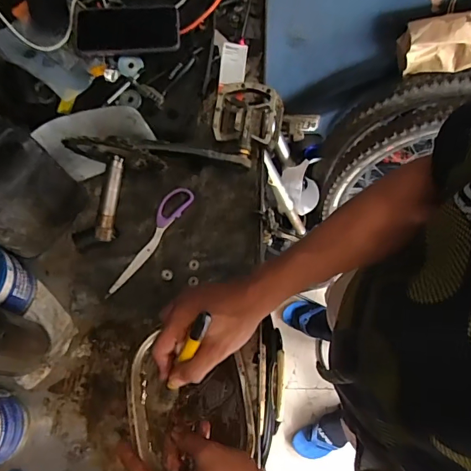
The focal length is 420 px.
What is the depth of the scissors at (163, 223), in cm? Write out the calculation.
Opposite edges: (188, 188), (105, 296)
Actual size across the view ≈ 20.2 cm
Apparent size = √((188 − 105)² + (296 − 188)²) = 136 px
Distance = focal length × actual size ÷ apparent size = 420 × 20.2 ÷ 136 = 62.4 cm
